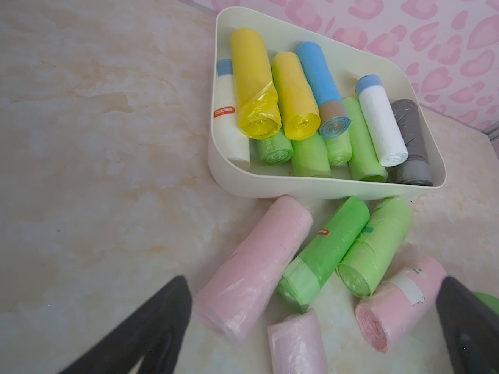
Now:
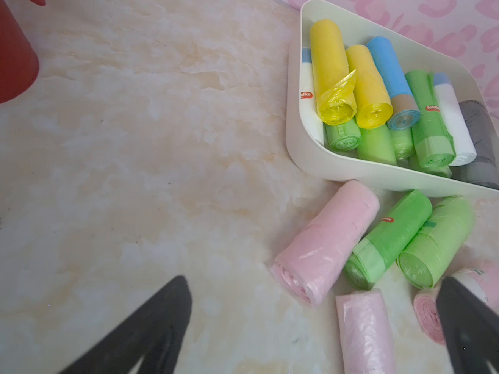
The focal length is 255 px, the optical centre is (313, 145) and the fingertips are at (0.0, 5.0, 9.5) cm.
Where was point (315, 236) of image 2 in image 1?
[238, 266]
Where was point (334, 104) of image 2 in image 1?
[254, 119]
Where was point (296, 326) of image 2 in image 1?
[223, 368]
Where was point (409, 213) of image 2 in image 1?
[344, 222]
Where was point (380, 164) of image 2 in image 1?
[307, 178]
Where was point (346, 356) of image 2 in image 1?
out of view
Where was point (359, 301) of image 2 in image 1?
[288, 330]
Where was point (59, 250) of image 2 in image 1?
out of view
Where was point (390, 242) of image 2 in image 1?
[323, 257]
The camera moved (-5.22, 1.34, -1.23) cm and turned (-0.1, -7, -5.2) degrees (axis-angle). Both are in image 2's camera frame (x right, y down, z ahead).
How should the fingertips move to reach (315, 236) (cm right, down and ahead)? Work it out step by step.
Match in image 1: (238, 266)
Lens distortion: small
Corrected for the turn = (238, 266) rotated by (0.1, 7, 5.2) degrees = (261, 256)
Disparity in x = 261 - 315 = -54 px
Pixels from centre = 261 - 313 = -52 px
Depth = (focal length * move right - pixels from centre * move ahead) / disparity = (255 * (-5.22) - (-52) * (-1.23)) / (-54) = (-1331.1 - 63.96) / (-54) = -1395.06 / (-54) = 25.8 cm
Right of the camera: about 0.2 cm
Down from the camera: about 8.6 cm
Offset = (right, down, depth) - fingertips = (0.2, 8.6, 25.8) - (0.0, 5.0, 9.5) = (0.2, 3.6, 16.3) cm
Between the fingers? no
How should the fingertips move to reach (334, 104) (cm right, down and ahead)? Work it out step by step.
Match in image 1: (254, 119)
Lens distortion: small
Corrected for the turn = (254, 119) rotated by (0.1, 7, 5.2) degrees = (289, 115)
Disparity in x = 289 - 334 = -45 px
Pixels from centre = 289 - 313 = -24 px
Depth = (focal length * move right - pixels from centre * move ahead) / disparity = (255 * (-5.22) - (-24) * (-1.23)) / (-45) = (-1331.1 - 29.52) / (-45) = -1360.62 / (-45) = 30.2 cm
Right of the camera: about 2.5 cm
Down from the camera: about -4.6 cm
Offset = (right, down, depth) - fingertips = (2.5, -4.6, 30.2) - (0.0, 5.0, 9.5) = (2.5, -9.6, 20.7) cm
Between the fingers? no
